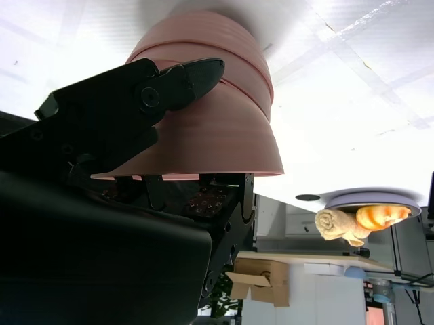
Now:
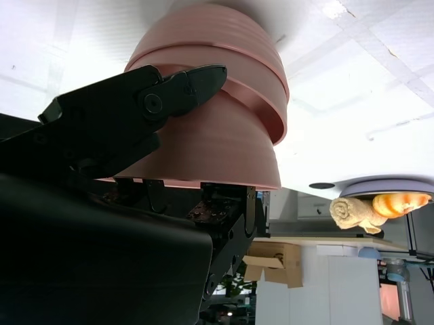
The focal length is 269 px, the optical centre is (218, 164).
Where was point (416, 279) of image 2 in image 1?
[402, 302]
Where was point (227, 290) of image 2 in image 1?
[212, 311]
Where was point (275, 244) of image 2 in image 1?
[262, 261]
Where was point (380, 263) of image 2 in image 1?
[367, 285]
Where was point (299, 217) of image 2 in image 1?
[287, 234]
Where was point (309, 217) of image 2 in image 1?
[297, 235]
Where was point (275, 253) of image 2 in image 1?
[262, 271]
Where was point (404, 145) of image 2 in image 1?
[383, 156]
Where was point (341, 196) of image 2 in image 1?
[326, 208]
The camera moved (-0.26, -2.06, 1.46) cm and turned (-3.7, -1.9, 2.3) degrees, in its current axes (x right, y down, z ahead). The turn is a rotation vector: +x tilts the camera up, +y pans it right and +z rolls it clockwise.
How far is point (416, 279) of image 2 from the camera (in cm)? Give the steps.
Match in image 1: (402, 302)
Lens distortion: small
With the camera's turn undone = (402, 302) rotated by (3.7, 1.9, -2.3) degrees = (415, 276)
Parallax in y = 276 - 279 = -3 px, too small to triangulate
Depth by eye: about 270.3 cm
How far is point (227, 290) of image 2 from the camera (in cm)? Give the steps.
Match in image 1: (212, 311)
Lens distortion: small
With the camera's turn undone = (212, 311) rotated by (3.7, 1.9, -2.3) degrees = (226, 289)
Parallax in x = 226 - 227 = -1 px, too small to triangulate
Depth by eye: about 364.2 cm
